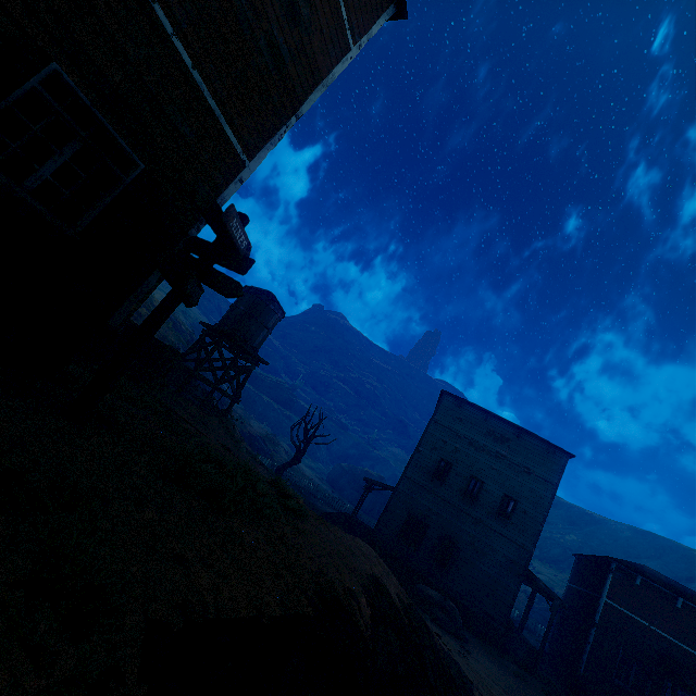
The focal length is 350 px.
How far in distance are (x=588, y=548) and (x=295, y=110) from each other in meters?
74.0

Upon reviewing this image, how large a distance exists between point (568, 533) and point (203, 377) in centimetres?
7164

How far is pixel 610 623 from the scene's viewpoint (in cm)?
1858

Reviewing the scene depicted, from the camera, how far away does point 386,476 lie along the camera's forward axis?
78188 mm

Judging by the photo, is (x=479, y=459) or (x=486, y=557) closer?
(x=486, y=557)

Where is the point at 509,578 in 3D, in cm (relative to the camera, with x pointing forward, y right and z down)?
(1894, 879, 1252)

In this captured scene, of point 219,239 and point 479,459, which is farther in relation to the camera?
point 479,459

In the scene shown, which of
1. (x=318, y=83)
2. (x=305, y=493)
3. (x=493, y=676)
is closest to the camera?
(x=318, y=83)

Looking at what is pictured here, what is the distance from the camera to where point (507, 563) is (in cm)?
1919

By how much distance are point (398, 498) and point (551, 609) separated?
9.23m

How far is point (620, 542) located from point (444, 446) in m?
60.9

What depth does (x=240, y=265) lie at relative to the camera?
4711 millimetres

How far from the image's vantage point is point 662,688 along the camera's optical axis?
16938mm

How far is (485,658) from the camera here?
15.2m

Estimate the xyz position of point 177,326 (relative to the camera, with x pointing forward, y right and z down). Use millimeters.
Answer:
(37250, -18218, -2270)

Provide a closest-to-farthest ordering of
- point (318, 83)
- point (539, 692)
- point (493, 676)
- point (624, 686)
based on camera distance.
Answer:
point (318, 83) < point (493, 676) < point (539, 692) < point (624, 686)

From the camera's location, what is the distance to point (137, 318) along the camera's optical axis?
83.8ft

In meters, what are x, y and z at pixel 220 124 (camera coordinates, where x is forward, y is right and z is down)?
(6.12, -2.25, -3.93)

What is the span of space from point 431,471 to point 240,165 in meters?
20.0

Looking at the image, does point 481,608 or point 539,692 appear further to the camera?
point 481,608

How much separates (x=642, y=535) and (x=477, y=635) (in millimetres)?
63626

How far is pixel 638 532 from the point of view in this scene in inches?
2424

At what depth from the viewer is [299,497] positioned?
779 cm
